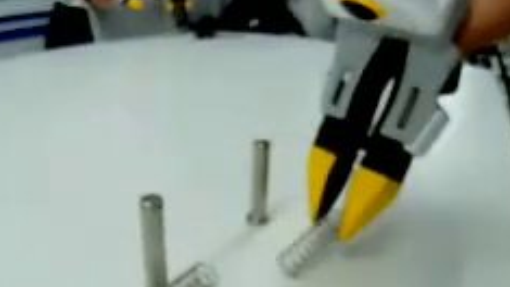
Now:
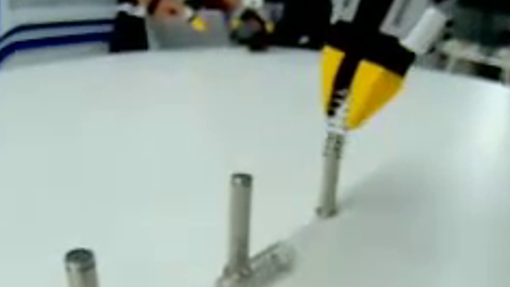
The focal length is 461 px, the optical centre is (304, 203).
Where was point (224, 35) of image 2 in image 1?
[171, 22]
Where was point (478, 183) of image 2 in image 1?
[425, 176]
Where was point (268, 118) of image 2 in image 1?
[206, 113]
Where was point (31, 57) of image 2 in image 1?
out of view
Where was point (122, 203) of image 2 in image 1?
[47, 221]
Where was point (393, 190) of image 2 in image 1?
hidden
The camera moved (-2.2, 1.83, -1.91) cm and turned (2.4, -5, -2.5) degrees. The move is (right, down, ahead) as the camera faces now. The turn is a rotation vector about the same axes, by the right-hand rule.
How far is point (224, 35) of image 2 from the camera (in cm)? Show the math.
In image 1: (171, 22)
Lens distortion: too large to triangulate
Depth by eye ≈ 152.7 cm
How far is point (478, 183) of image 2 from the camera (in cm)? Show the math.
In image 1: (425, 176)
Lens distortion: too large to triangulate
Depth by eye ≈ 45.8 cm
